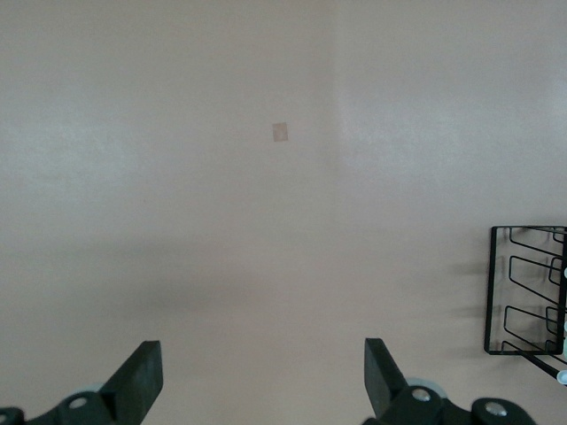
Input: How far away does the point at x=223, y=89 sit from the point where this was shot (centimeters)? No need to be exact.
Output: 56 centimeters
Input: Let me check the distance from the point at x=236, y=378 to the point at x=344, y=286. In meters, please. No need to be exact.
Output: 0.25 meters
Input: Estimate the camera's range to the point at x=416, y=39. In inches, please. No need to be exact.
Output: 22 inches
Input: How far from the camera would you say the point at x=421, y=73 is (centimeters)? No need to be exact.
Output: 56 centimeters
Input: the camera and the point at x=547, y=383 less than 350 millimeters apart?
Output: no
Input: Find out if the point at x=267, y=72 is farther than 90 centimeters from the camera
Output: no
